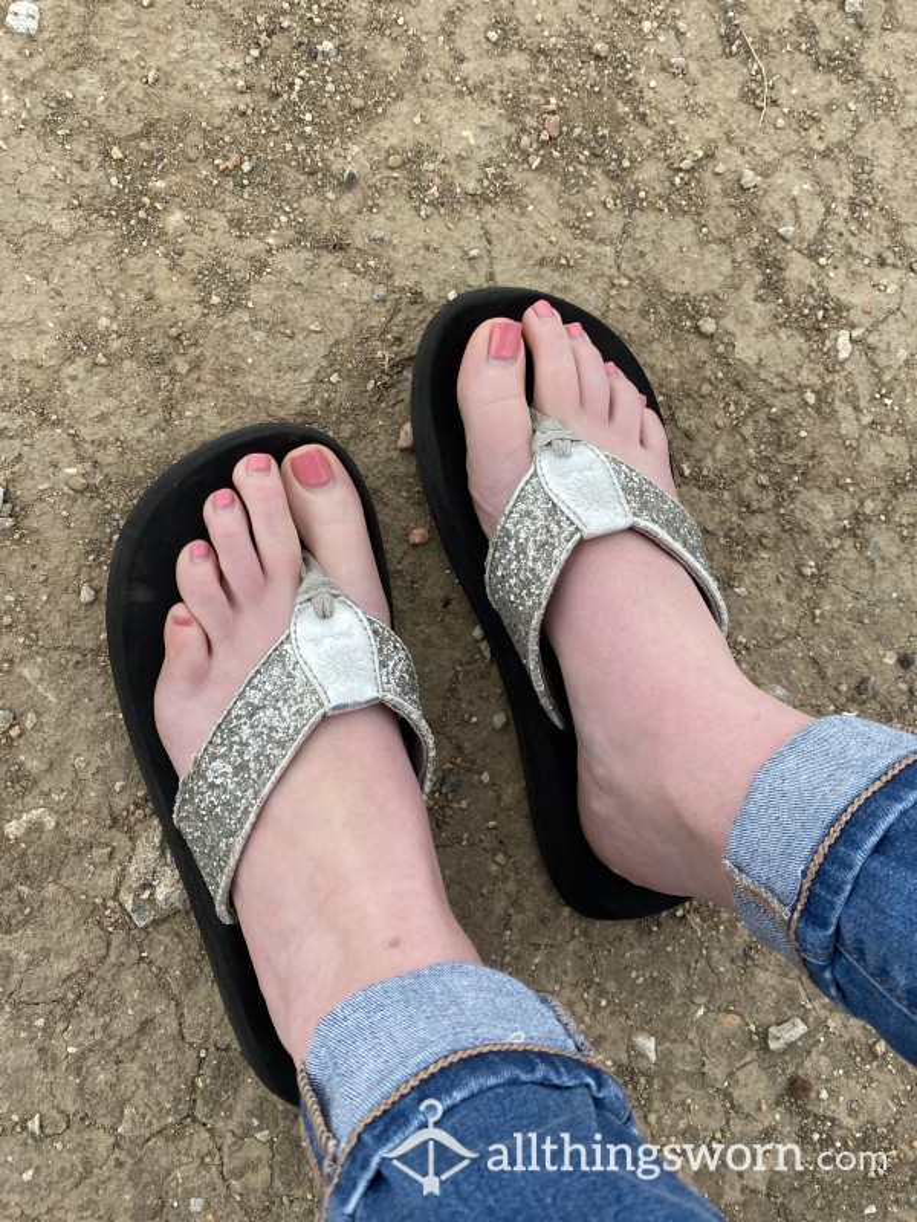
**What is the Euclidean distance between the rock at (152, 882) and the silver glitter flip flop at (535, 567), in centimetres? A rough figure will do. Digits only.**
19

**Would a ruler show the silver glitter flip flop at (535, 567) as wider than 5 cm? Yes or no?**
Yes

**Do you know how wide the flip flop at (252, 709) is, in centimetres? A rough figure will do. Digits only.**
11

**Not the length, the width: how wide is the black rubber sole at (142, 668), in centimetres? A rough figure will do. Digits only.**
11

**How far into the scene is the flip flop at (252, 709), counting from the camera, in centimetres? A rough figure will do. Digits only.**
46

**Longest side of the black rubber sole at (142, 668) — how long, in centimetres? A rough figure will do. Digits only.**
25

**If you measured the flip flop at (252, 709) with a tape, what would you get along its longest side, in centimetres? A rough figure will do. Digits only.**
25

